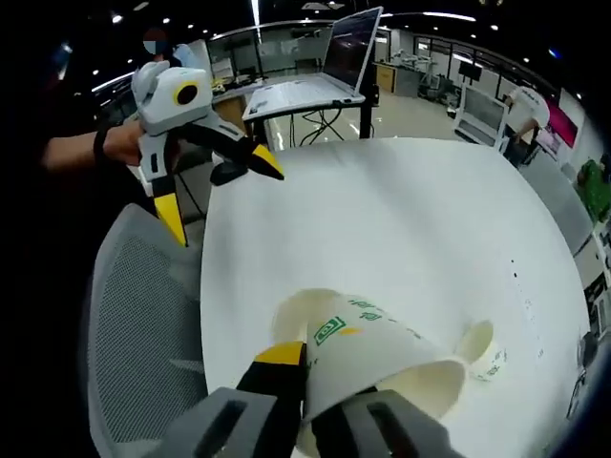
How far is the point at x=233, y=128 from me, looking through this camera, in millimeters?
199 mm

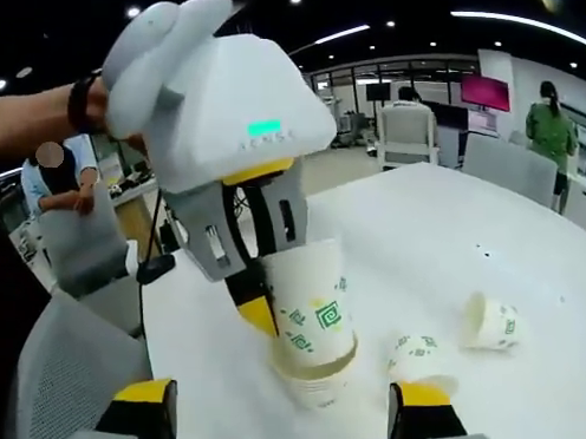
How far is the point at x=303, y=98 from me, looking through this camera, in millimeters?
78 mm

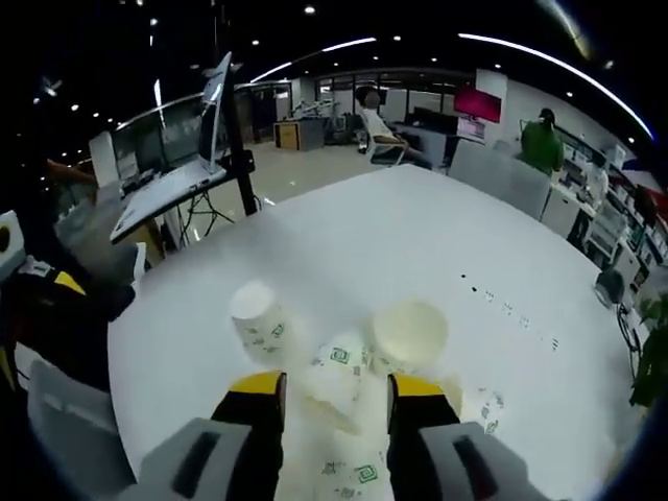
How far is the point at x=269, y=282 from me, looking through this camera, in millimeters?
352 mm

